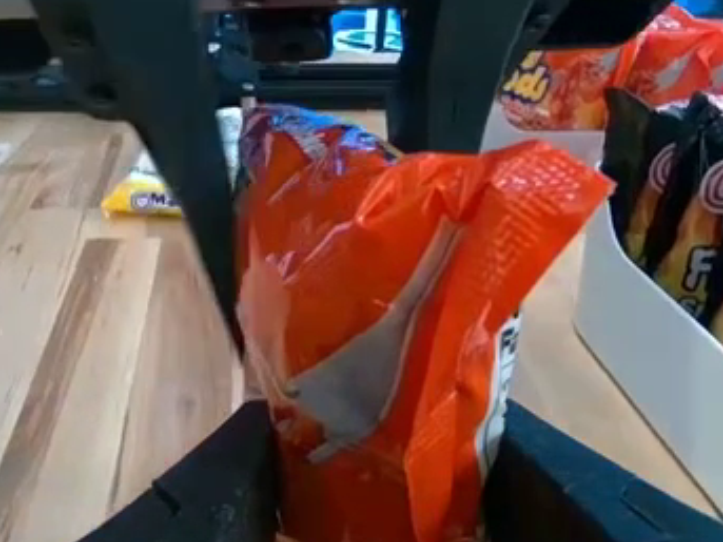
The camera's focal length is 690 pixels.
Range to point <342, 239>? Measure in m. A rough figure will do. About 0.08 meters
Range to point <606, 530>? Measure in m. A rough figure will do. About 0.07 meters
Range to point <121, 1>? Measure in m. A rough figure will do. About 0.12 meters
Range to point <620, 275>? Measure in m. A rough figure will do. About 0.30 meters
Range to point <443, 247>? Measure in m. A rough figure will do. About 0.08 meters
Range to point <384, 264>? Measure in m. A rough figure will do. About 0.08 meters
